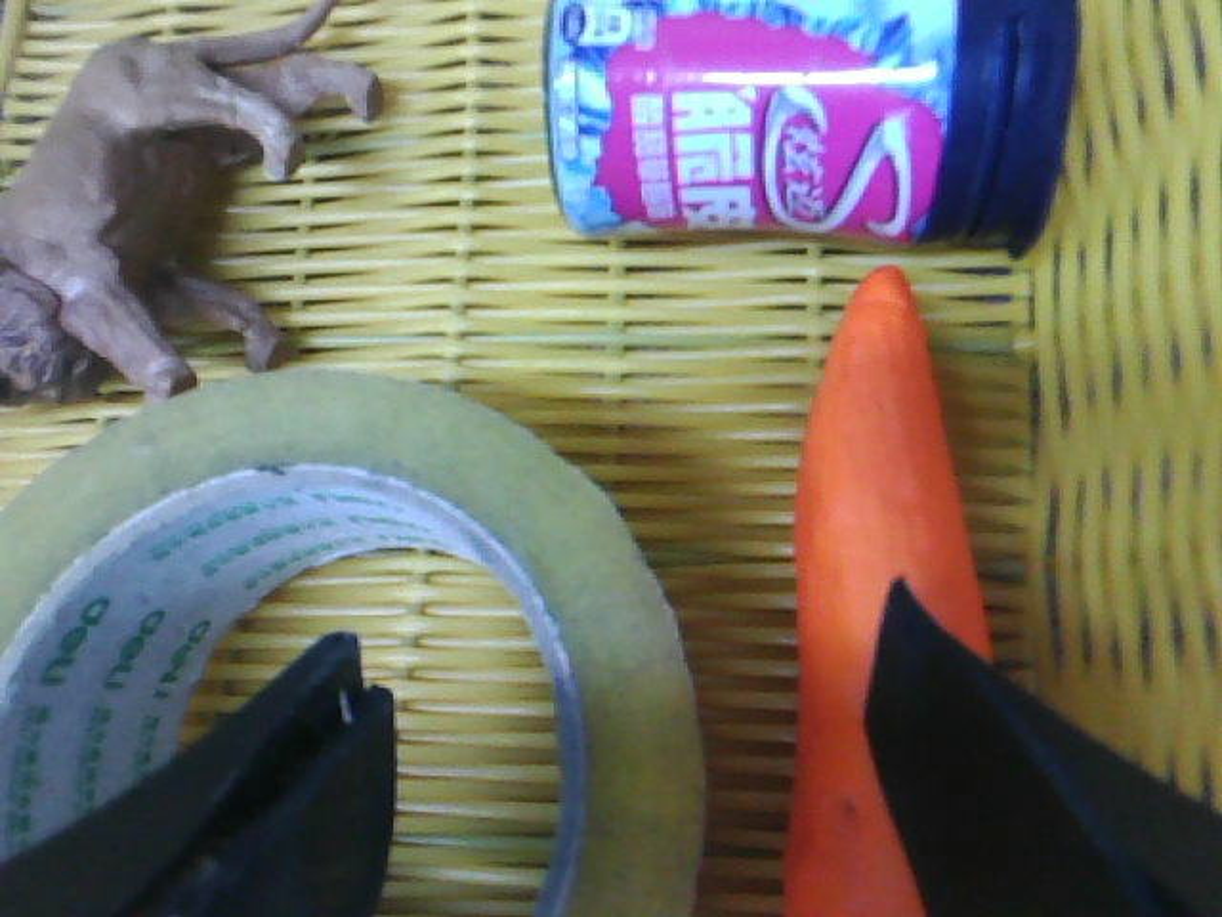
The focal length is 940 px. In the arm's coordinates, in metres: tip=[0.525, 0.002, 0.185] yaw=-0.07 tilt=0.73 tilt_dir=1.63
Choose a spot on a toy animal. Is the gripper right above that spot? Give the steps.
Toy animal: at (155, 191)
Where the gripper would land: (630, 695)
Offset right in the picture: about -0.089 m
Offset up in the picture: about 0.096 m
Picture right, in the arm's axes = (cos(yaw), sin(yaw)) = (cos(-0.07), sin(-0.07)) = (0.998, -0.070)
Picture up, in the arm's axes = (-sin(yaw), cos(yaw)) = (0.070, 0.998)
Move = offset right * picture right + offset up * picture up = -0.089 * (0.998, -0.070) + 0.096 * (0.070, 0.998) = (-0.082, 0.102) m
Goal = tip + move = (0.525, 0.002) + (-0.082, 0.102) = (0.443, 0.104) m
Distance to move = sqrt((-0.082)^2 + 0.102^2) = 0.131 m
Lined up (within 0.02 m)? 0.131 >= 0.02, so no
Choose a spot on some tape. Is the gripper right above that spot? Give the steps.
Tape: at (384, 575)
Where the gripper would land: (630, 695)
Offset right in the picture: about -0.052 m
Offset up in the picture: about 0.028 m
Picture right, in the arm's axes = (cos(yaw), sin(yaw)) = (cos(-0.07), sin(-0.07)) = (0.998, -0.070)
Picture up, in the arm's axes = (-sin(yaw), cos(yaw)) = (0.070, 0.998)
Move = offset right * picture right + offset up * picture up = -0.052 * (0.998, -0.070) + 0.028 * (0.070, 0.998) = (-0.050, 0.032) m
Goal = tip + move = (0.525, 0.002) + (-0.050, 0.032) = (0.475, 0.034) m
Distance to move = sqrt((-0.050)^2 + 0.032^2) = 0.059 m
Lined up (within 0.02 m)? 0.059 >= 0.02, so no
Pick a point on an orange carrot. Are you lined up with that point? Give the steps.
Orange carrot: at (883, 575)
Where the gripper would land: (630, 695)
Offset right in the picture: about 0.036 m
Offset up in the picture: about 0.019 m
Picture right, in the arm's axes = (cos(yaw), sin(yaw)) = (cos(-0.07), sin(-0.07)) = (0.998, -0.070)
Picture up, in the arm's axes = (-sin(yaw), cos(yaw)) = (0.070, 0.998)
Move = offset right * picture right + offset up * picture up = 0.036 * (0.998, -0.070) + 0.019 * (0.070, 0.998) = (0.037, 0.016) m
Goal = tip + move = (0.525, 0.002) + (0.037, 0.016) = (0.562, 0.018) m
Distance to move = sqrt(0.037^2 + 0.016^2) = 0.040 m
Lined up (within 0.02 m)? 0.040 >= 0.02, so no
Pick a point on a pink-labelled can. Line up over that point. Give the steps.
Pink-labelled can: at (783, 119)
Where the gripper would land: (630, 695)
Offset right in the picture: about 0.026 m
Offset up in the picture: about 0.085 m
Picture right, in the arm's axes = (cos(yaw), sin(yaw)) = (cos(-0.07), sin(-0.07)) = (0.998, -0.070)
Picture up, in the arm's axes = (-sin(yaw), cos(yaw)) = (0.070, 0.998)
Move = offset right * picture right + offset up * picture up = 0.026 * (0.998, -0.070) + 0.085 * (0.070, 0.998) = (0.032, 0.083) m
Goal = tip + move = (0.525, 0.002) + (0.032, 0.083) = (0.557, 0.085) m
Distance to move = sqrt(0.032^2 + 0.083^2) = 0.089 m
Already lined up (within 0.02 m)? 0.089 >= 0.02, so no
